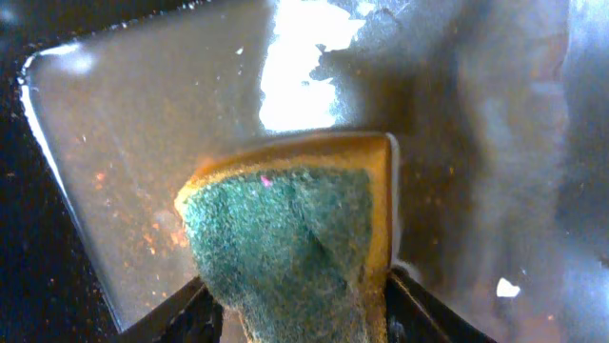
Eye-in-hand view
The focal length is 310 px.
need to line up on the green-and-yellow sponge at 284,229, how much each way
Left: 0.4cm / up: 2.7cm
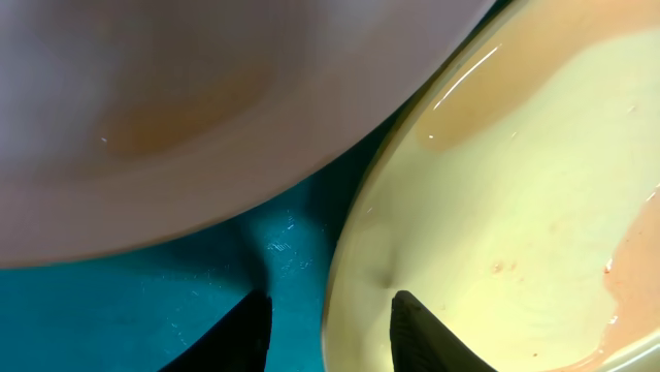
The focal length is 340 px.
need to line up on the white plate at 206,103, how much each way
Left: 2.5cm / up: 5.7cm
